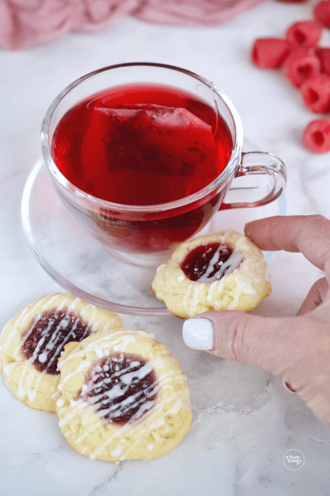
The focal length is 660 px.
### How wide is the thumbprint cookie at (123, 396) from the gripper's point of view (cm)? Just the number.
5.8

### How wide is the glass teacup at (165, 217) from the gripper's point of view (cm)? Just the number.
9.2

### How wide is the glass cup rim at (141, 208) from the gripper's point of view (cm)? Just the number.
8.7

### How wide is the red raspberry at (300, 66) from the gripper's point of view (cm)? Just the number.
2.1

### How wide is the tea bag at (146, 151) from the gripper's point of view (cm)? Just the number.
6.2

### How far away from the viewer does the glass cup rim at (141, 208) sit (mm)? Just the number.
275

